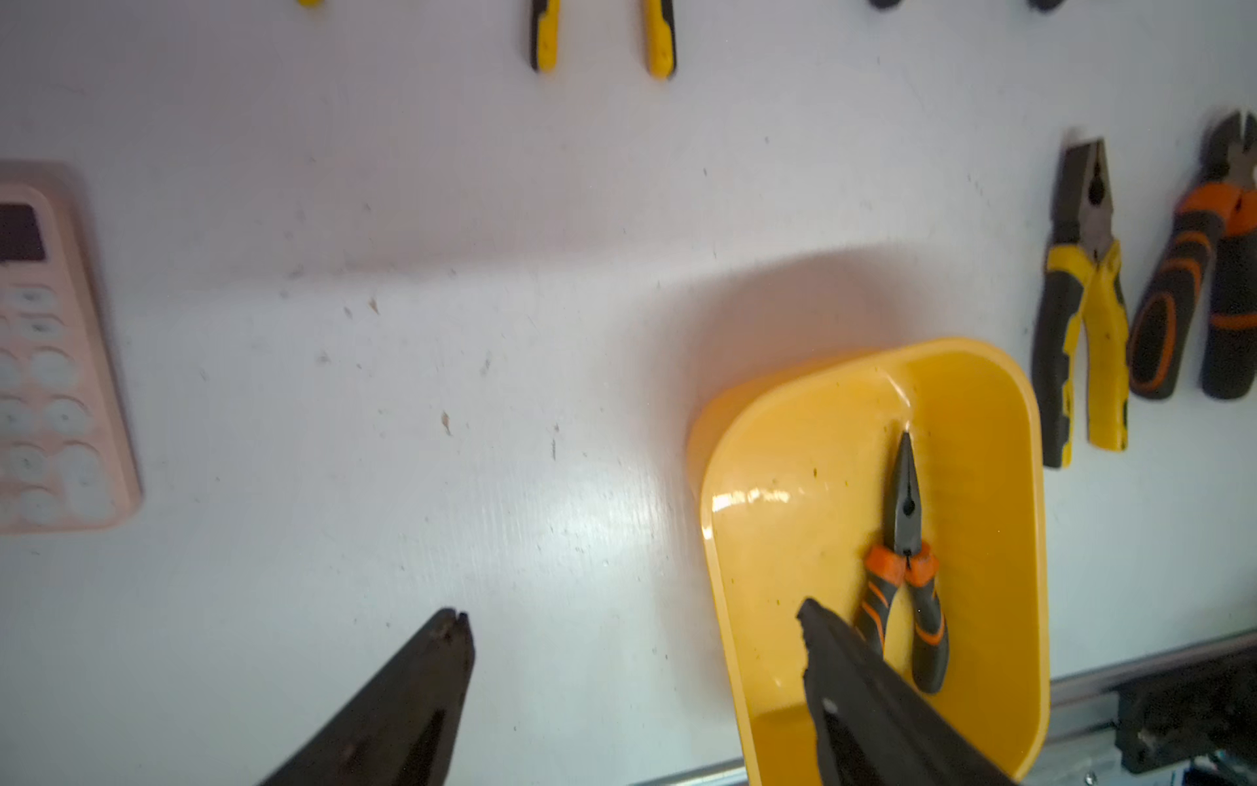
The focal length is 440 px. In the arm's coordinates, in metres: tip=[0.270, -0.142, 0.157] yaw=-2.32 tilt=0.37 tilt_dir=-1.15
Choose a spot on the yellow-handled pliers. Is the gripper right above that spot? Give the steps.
Yellow-handled pliers: pixel (1084, 255)
Where the gripper would land: (589, 448)
Error right in the image ≈ 0.277 m
Error up in the image ≈ 0.098 m
Image right, in the arm's axes = (cos(yaw), sin(yaw)) = (cos(-2.32), sin(-2.32)) = (-0.681, -0.732)
Image up, in the arm's axes = (-sin(yaw), cos(yaw)) = (0.732, -0.681)
Move = error right · image right + error up · image up = 0.277 · (-0.681, -0.732) + 0.098 · (0.732, -0.681) = (-0.117, -0.270) m
New position = tip + move = (0.270, -0.142) + (-0.117, -0.270) = (0.153, -0.412) m
Length of the move = √((-0.117)² + (-0.270)²) = 0.294 m
Lined up (within 0.02 m)? 0.294 ≥ 0.02, so no
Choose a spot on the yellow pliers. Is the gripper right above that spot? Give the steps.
Yellow pliers: pixel (660, 25)
Where the gripper would land: (589, 448)
Error right in the image ≈ 0.034 m
Error up in the image ≈ 0.188 m
Image right, in the arm's axes = (cos(yaw), sin(yaw)) = (cos(-2.32), sin(-2.32)) = (-0.681, -0.732)
Image up, in the arm's axes = (-sin(yaw), cos(yaw)) = (0.732, -0.681)
Move = error right · image right + error up · image up = 0.034 · (-0.681, -0.732) + 0.188 · (0.732, -0.681) = (0.114, -0.153) m
New position = tip + move = (0.270, -0.142) + (0.114, -0.153) = (0.384, -0.295) m
Length of the move = √(0.114² + (-0.153)²) = 0.191 m
Lined up (within 0.02 m)? 0.191 ≥ 0.02, so no
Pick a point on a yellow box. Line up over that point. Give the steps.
Yellow box: pixel (796, 440)
Where the gripper would land: (589, 448)
Error right in the image ≈ 0.118 m
Error up in the image ≈ 0.001 m
Image right, in the arm's axes = (cos(yaw), sin(yaw)) = (cos(-2.32), sin(-2.32)) = (-0.681, -0.732)
Image up, in the arm's axes = (-sin(yaw), cos(yaw)) = (0.732, -0.681)
Move = error right · image right + error up · image up = 0.118 · (-0.681, -0.732) + 0.001 · (0.732, -0.681) = (-0.080, -0.087) m
New position = tip + move = (0.270, -0.142) + (-0.080, -0.087) = (0.190, -0.229) m
Length of the move = √((-0.080)² + (-0.087)²) = 0.118 m
Lined up before moving (within 0.02 m)? 0.118 ≥ 0.02, so no
